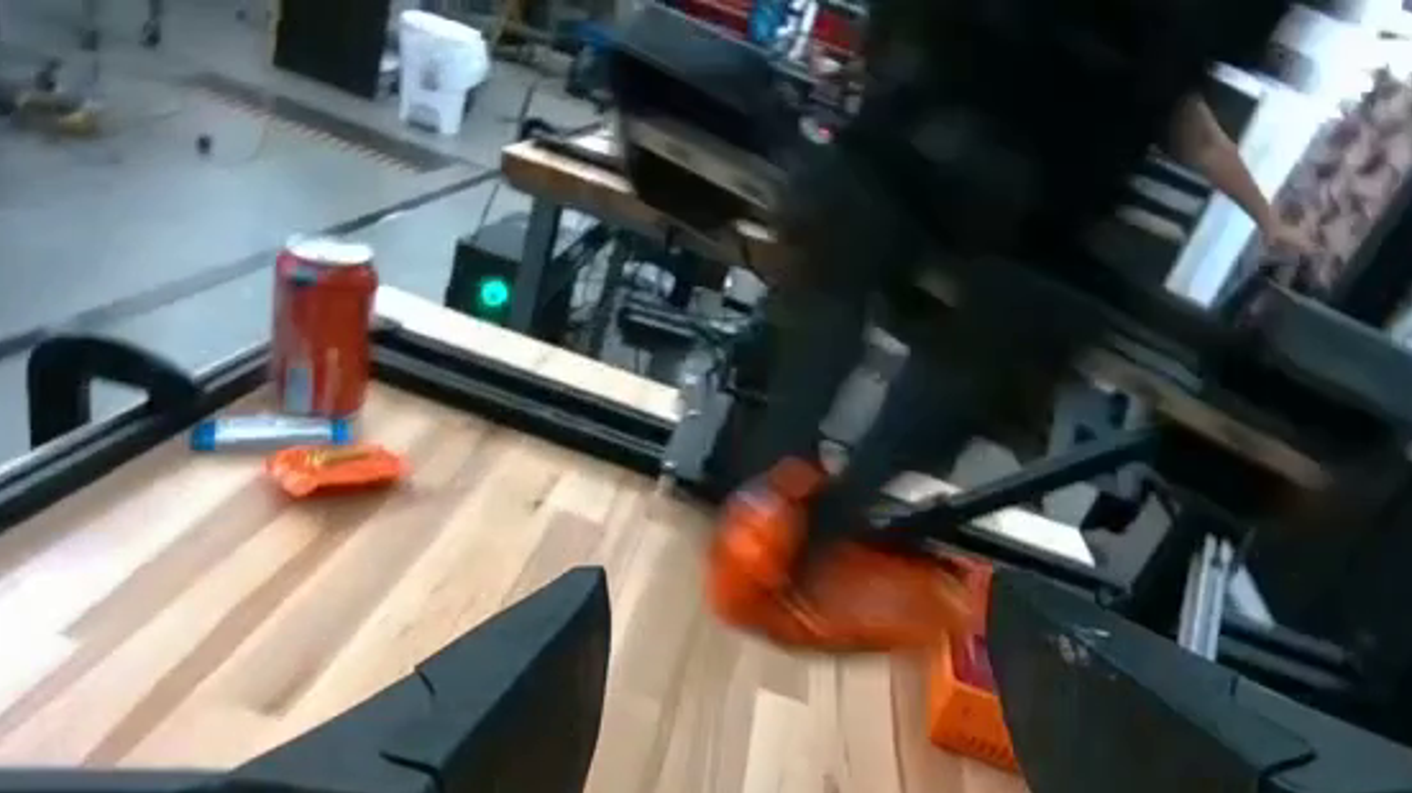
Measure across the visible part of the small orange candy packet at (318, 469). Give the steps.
True size ≈ 8.1 cm
Edges: (272, 476), (402, 459)
Size in pixels = √((402 − 272)² + (476 − 459)²) = 131 px
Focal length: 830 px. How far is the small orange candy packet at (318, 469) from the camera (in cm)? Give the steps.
Distance = focal length × true size / size in pixels = 830 × 8.1 / 131 = 51.3 cm
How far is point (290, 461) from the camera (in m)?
0.531
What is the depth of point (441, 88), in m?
4.843
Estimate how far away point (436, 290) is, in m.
3.129
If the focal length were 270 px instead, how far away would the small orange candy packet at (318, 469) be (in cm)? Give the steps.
Distance = focal length × true size / size in pixels = 270 × 8.1 / 131 = 16.7 cm
